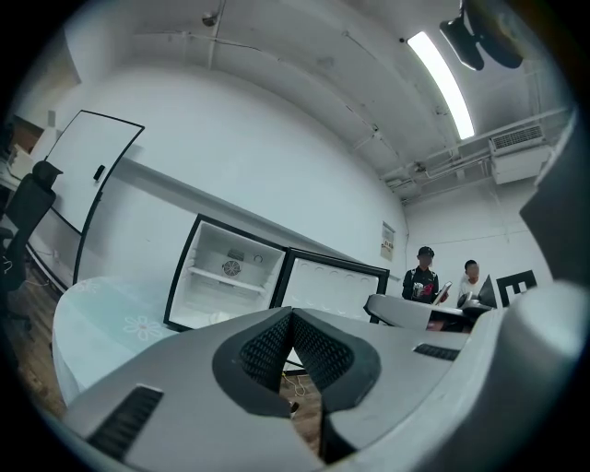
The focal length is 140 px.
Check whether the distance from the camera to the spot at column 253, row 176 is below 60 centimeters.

No

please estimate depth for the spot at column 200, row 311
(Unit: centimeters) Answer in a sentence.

Along the camera's viewing axis, the spot at column 200, row 311 is 54.8 centimeters out.

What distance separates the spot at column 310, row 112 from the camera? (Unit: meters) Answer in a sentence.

Looking through the camera, the spot at column 310, row 112 is about 1.464 meters away.

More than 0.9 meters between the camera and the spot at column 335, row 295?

No

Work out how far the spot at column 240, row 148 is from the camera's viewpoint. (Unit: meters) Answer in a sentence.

The camera is separated from the spot at column 240, row 148 by 1.038 meters.

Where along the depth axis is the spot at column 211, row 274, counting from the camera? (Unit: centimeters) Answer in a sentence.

The spot at column 211, row 274 appears at a camera distance of 53.4 centimeters.

